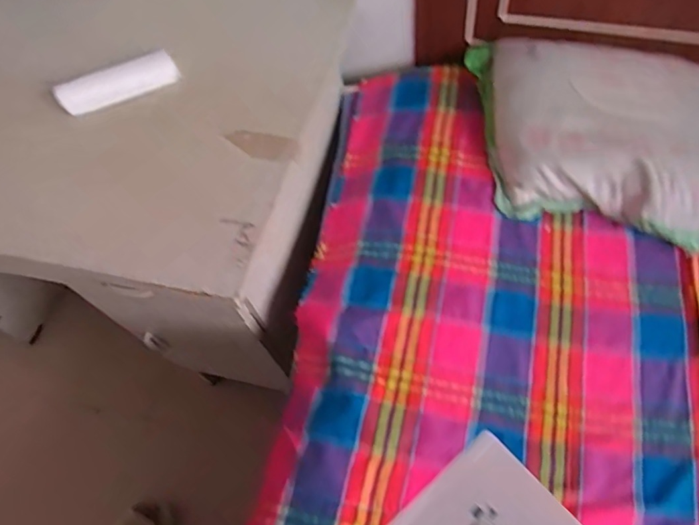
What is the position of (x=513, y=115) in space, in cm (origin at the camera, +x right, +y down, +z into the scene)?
(24.3, -21.7, 74.3)

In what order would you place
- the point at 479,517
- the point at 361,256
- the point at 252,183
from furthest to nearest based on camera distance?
1. the point at 361,256
2. the point at 252,183
3. the point at 479,517

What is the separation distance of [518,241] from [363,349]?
265mm

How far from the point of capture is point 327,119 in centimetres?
86.8

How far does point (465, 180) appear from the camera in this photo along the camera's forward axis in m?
0.749

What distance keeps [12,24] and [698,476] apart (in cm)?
117.5

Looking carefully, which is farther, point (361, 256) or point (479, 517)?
point (361, 256)

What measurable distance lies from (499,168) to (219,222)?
1.324ft

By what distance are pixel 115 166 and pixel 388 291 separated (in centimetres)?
38.8

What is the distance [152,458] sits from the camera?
1.445 m

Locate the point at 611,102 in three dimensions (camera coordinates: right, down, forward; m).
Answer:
(0.360, -0.219, 0.679)

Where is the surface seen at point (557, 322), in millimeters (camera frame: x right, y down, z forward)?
(266, 77, 637)

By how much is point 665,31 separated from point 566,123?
0.215 meters

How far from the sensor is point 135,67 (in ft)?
2.431

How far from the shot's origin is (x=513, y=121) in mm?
741

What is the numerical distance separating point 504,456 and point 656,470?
28.3 cm

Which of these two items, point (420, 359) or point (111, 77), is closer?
point (420, 359)

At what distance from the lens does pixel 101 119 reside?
2.436 ft

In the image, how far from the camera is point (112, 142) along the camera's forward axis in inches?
28.17

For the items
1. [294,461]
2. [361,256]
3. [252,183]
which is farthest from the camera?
[361,256]

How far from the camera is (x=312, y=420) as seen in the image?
1.951 ft

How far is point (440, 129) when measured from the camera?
797mm
